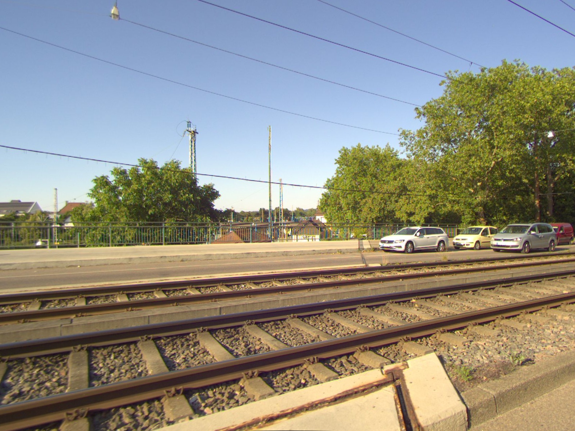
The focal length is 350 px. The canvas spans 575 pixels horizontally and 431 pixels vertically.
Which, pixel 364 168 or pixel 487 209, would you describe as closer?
pixel 487 209

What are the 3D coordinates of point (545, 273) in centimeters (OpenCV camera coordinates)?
(667, 144, 907)

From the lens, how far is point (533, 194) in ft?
131

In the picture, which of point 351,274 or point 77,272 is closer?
point 351,274

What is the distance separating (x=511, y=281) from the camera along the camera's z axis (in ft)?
26.5

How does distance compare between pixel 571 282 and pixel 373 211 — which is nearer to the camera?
pixel 571 282

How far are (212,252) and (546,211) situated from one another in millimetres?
41681

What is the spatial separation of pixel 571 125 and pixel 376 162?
94.6ft

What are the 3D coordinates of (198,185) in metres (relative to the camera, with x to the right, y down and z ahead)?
(-6.39, -2.04, 25.52)

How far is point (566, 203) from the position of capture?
41.5 metres

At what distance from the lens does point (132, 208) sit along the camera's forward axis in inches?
909

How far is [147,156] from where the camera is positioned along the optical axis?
2580cm

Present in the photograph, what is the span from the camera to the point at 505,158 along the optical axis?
1305 inches

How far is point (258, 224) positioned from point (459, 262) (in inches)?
514

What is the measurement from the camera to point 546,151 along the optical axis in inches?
1192

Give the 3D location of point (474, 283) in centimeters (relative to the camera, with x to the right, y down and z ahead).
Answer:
(397, 139, 747)

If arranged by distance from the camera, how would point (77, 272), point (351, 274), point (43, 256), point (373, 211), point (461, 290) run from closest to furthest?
point (461, 290), point (351, 274), point (77, 272), point (43, 256), point (373, 211)

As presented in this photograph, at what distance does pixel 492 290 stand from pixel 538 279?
214 centimetres

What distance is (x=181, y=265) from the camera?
11.7 meters

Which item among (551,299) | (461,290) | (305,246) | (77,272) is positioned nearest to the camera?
(551,299)

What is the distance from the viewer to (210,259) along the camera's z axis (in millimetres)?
13695

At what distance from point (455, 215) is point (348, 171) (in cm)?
2822

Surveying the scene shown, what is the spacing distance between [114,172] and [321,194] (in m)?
50.3
